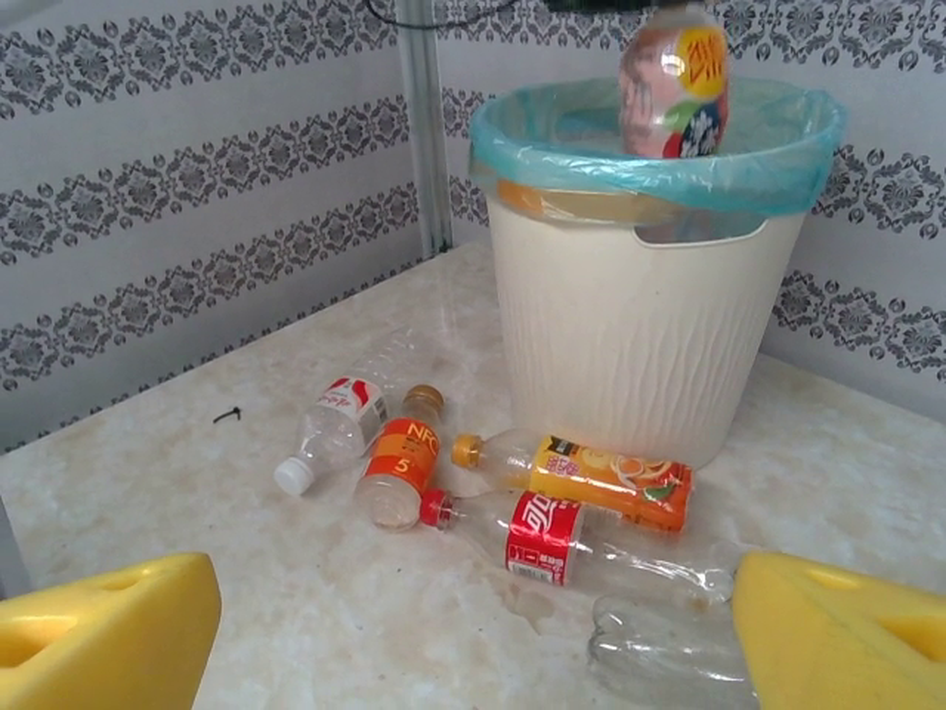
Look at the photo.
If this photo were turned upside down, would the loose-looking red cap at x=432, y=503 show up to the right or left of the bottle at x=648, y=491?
right

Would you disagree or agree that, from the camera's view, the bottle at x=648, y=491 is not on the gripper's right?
disagree

